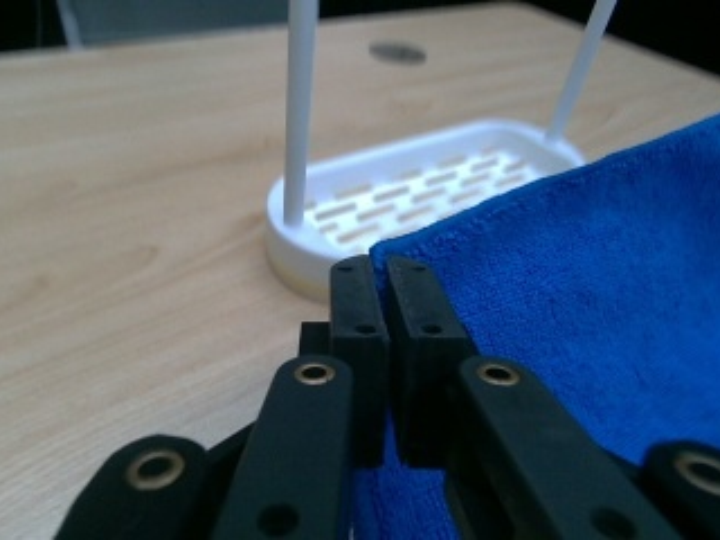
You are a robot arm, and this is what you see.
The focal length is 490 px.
In this image, the depth of the rack @ [415, 196] is roughly 23.0 centimetres.
In camera coordinates, the spot at pixel [217, 194] has a depth of 23.4 centimetres.
Of the spot at pixel [235, 217] and the spot at pixel [383, 381], nearest the camera position is the spot at pixel [383, 381].
The camera sees the spot at pixel [302, 302] at a depth of 19.1 centimetres.
From the look of it, the spot at pixel [217, 39] is 38.1 centimetres from the camera.
From the look of it, the spot at pixel [406, 138] is 30.0 centimetres from the camera.
The estimated depth of the spot at pixel [709, 316] from the camera is 18.9 centimetres.
Straight-line distance, the spot at pixel [383, 381] to the rack @ [415, 196]: 16.1 centimetres.
